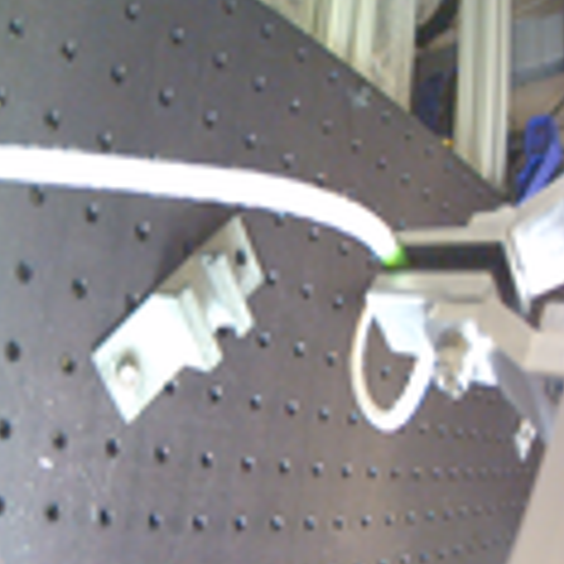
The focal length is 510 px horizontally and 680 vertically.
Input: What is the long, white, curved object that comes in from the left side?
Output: It looks like a white cable or tube.
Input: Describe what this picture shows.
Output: A white cable or tube runs to a gripper above a dark surface full of small holes, with a pale metal bracket attached to the surface.
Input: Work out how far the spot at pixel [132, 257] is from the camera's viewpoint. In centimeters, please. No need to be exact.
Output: 22 centimetres
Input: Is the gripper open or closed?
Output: It looks partly open.
